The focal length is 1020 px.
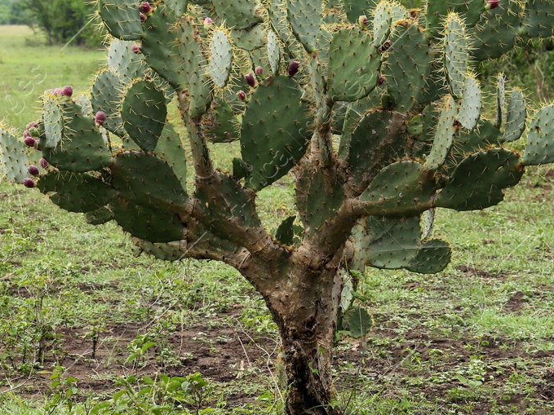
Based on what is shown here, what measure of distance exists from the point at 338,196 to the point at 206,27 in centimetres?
92

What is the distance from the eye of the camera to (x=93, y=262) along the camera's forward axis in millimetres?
7013

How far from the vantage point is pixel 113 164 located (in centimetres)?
391

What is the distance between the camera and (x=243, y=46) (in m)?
4.32

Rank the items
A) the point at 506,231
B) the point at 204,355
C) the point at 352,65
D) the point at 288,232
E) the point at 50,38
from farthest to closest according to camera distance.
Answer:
the point at 50,38 → the point at 506,231 → the point at 204,355 → the point at 288,232 → the point at 352,65

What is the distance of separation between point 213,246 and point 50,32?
40884mm

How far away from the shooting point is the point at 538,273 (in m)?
6.88

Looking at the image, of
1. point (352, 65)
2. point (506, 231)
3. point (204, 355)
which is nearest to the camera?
point (352, 65)

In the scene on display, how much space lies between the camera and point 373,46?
11.9ft

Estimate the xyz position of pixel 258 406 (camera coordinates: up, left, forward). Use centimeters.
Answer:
(-83, 8, 434)

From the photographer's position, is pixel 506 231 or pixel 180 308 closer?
pixel 180 308

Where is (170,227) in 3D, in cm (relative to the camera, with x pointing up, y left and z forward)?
(-8, 42, 409)

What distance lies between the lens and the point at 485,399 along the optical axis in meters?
4.59

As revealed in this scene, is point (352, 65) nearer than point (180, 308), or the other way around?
point (352, 65)

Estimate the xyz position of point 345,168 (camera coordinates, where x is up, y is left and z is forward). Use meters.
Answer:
(0.16, -0.28, 4.13)

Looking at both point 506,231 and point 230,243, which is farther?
point 506,231

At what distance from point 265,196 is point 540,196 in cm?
260

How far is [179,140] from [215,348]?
1.41 m

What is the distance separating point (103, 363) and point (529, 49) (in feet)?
39.0

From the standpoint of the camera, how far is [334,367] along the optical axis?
16.5ft

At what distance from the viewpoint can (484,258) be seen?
7.30m

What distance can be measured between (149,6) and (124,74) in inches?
17.3

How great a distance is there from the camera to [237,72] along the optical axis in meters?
4.53
